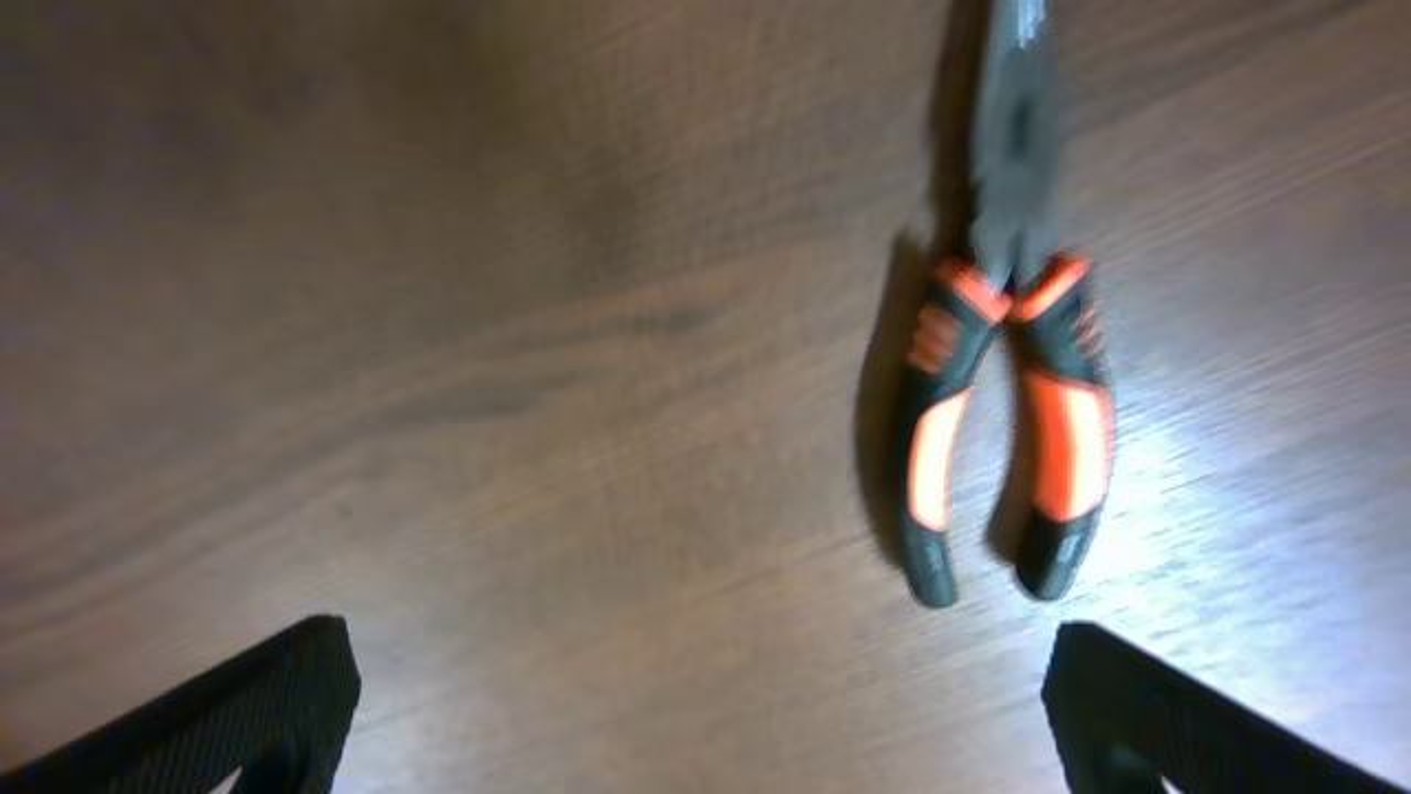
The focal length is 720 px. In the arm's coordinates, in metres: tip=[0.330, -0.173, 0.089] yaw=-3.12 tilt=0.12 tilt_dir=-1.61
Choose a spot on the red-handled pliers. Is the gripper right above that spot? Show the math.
Red-handled pliers: pixel (1010, 283)
Where the gripper would land: (698, 413)
Gap right in the picture: about 0.073 m
Gap up in the picture: about 0.036 m
Picture right, in the arm's axes = (cos(yaw), sin(yaw)) = (cos(-3.12), sin(-3.12)) = (-1.000, -0.022)
Picture up, in the arm's axes = (-sin(yaw), cos(yaw)) = (0.022, -1.000)
Move = gap right * picture right + gap up * picture up = 0.073 * (-1.000, -0.022) + 0.036 * (0.022, -1.000) = (-0.072, -0.038) m
New position = tip + move = (0.330, -0.173) + (-0.072, -0.038) = (0.258, -0.211) m
Distance to move = sqrt((-0.072)^2 + (-0.038)^2) = 0.081 m
Lined up (within 0.02 m)? 0.081 >= 0.02, so no
